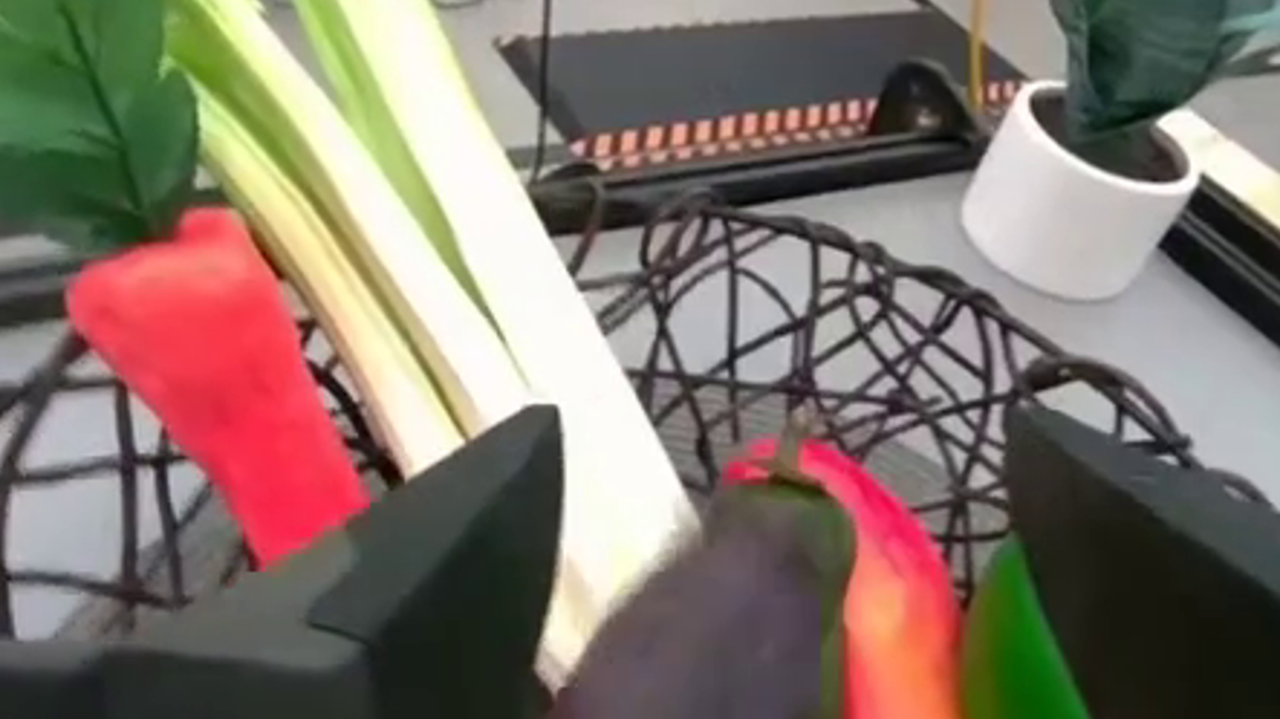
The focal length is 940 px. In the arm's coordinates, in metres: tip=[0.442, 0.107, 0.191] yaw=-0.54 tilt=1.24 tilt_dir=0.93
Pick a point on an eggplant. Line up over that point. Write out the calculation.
Eggplant: at (697, 628)
Spot straight below the gripper: below the picture
Gap right in the picture ~ 0.013 m
Gap up in the picture ~ 0.027 m
Picture right, in the arm's axes = (cos(yaw), sin(yaw)) = (cos(-0.54), sin(-0.54)) = (0.858, -0.514)
Picture up, in the arm's axes = (-sin(yaw), cos(yaw)) = (0.514, 0.858)
Move = gap right * picture right + gap up * picture up = 0.013 * (0.858, -0.514) + 0.027 * (0.514, 0.858) = (0.025, 0.016) m
Target = tip + move = (0.442, 0.107) + (0.025, 0.016) = (0.467, 0.123) m
Length of the move = sqrt(0.025**2 + 0.016**2) = 0.030 m
Lined up already (within 0.02 m)? 0.030 >= 0.02, so no
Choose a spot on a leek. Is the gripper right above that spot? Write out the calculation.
Leek: at (437, 223)
Spot straight below the gripper: below the picture
Gap right in the picture ~ -0.056 m
Gap up in the picture ~ 0.115 m
Picture right, in the arm's axes = (cos(yaw), sin(yaw)) = (cos(-0.54), sin(-0.54)) = (0.858, -0.514)
Picture up, in the arm's axes = (-sin(yaw), cos(yaw)) = (0.514, 0.858)
Move = gap right * picture right + gap up * picture up = -0.056 * (0.858, -0.514) + 0.115 * (0.514, 0.858) = (0.011, 0.127) m
Target = tip + move = (0.442, 0.107) + (0.011, 0.127) = (0.453, 0.234) m
Length of the move = sqrt(0.011**2 + 0.127**2) = 0.127 m
Lined up (within 0.02 m)? 0.127 >= 0.02, so no
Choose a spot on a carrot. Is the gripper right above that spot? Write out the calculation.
Carrot: at (221, 388)
Spot straight below the gripper: below the picture
Gap right in the picture ~ -0.089 m
Gap up in the picture ~ 0.062 m
Picture right, in the arm's axes = (cos(yaw), sin(yaw)) = (cos(-0.54), sin(-0.54)) = (0.858, -0.514)
Picture up, in the arm's axes = (-sin(yaw), cos(yaw)) = (0.514, 0.858)
Move = gap right * picture right + gap up * picture up = -0.089 * (0.858, -0.514) + 0.062 * (0.514, 0.858) = (-0.044, 0.099) m
Target = tip + move = (0.442, 0.107) + (-0.044, 0.099) = (0.398, 0.206) m
Length of the move = sqrt((-0.044)**2 + 0.099**2) = 0.108 m
Lined up (within 0.02 m)? 0.108 >= 0.02, so no
